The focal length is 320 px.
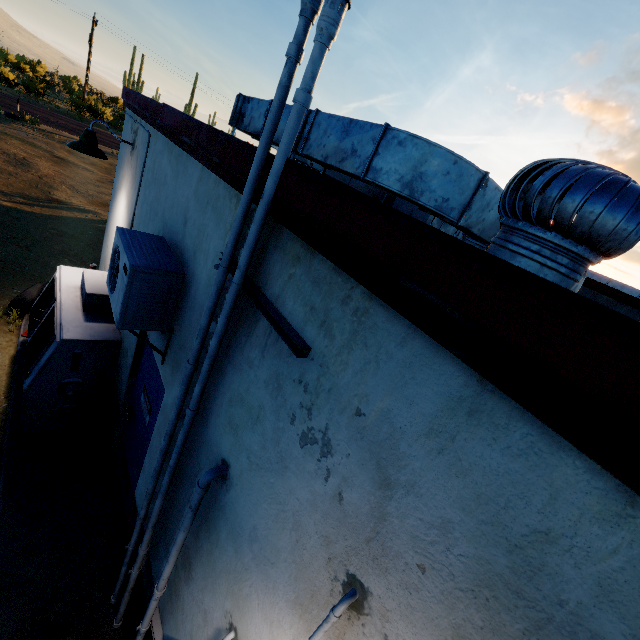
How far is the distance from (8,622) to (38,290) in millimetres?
5109

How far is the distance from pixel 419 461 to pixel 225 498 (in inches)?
53.1

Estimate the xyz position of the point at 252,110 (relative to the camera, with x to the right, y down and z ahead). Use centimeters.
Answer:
(-86, -267, 408)

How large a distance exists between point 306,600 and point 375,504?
60 centimetres

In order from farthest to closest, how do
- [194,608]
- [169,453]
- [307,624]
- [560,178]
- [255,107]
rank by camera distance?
[255,107] → [169,453] → [194,608] → [560,178] → [307,624]

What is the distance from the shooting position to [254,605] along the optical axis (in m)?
1.54

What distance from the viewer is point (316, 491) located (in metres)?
1.28

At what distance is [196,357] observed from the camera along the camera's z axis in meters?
2.03

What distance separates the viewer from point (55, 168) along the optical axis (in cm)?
1465

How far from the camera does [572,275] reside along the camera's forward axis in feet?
4.76

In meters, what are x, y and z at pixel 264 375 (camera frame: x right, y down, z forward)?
(-0.28, 0.28, 1.62)

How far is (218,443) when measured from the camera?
1946 mm

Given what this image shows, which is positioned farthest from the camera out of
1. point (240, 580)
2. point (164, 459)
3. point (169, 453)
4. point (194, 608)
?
point (169, 453)

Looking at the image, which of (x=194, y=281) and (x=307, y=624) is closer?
(x=307, y=624)

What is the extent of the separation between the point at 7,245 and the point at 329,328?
1051 cm

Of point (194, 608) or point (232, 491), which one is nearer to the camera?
point (232, 491)

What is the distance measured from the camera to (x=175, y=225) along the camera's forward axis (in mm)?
2873

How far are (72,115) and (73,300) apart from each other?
36057mm

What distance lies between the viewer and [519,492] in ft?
2.51

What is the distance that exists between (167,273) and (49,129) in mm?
26820

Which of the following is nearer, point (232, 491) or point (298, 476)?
point (298, 476)

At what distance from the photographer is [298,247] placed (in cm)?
149

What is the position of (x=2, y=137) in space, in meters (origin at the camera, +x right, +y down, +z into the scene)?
(-15.22, -8.75, 15.34)
